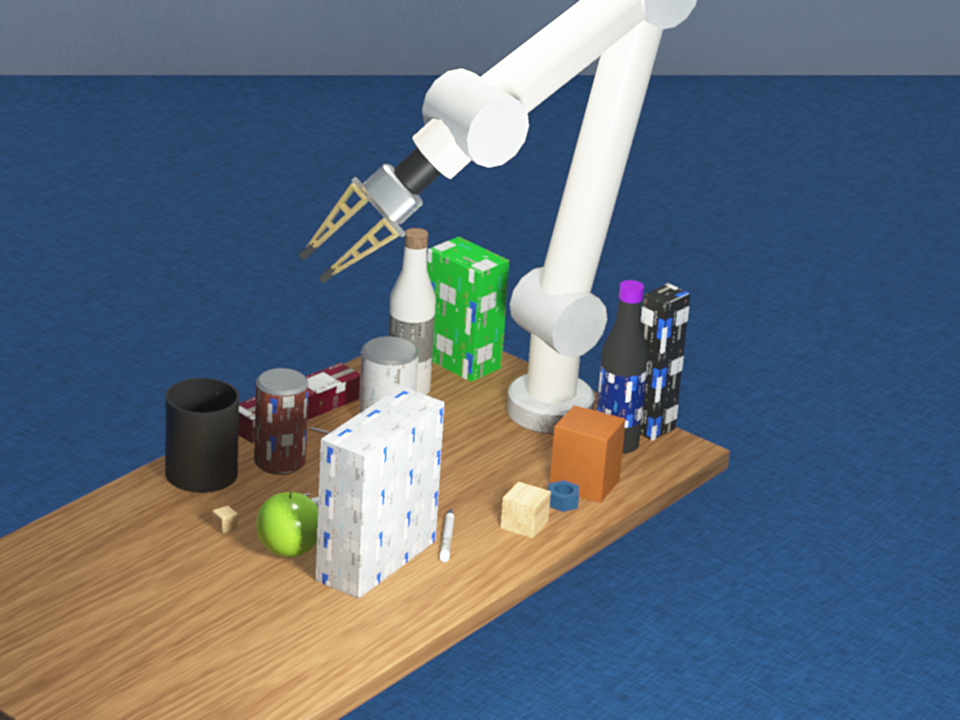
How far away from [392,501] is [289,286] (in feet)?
7.441

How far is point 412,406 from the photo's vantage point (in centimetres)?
316.4

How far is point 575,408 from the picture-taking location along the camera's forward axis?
3.395m

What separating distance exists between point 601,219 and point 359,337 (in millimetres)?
1831

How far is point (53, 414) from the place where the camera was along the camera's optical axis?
487.1 cm

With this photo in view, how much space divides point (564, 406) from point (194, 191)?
2.377m

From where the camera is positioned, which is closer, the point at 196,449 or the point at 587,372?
the point at 196,449

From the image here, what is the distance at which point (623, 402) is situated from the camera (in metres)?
3.447

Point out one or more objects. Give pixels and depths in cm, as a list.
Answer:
- block [525, 509]: 327.9 cm

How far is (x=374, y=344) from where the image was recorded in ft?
11.401

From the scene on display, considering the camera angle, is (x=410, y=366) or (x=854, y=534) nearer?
(x=410, y=366)

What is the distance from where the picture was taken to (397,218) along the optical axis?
3.177 metres

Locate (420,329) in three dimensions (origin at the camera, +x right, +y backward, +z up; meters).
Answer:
(-0.079, -3.532, 0.040)

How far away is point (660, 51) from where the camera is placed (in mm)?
6445

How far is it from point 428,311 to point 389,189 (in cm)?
38.2

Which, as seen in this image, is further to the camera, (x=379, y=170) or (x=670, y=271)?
(x=670, y=271)

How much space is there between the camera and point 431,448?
3188 mm

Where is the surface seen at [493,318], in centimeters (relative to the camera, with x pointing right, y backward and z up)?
(1.8, -361.2, 5.6)
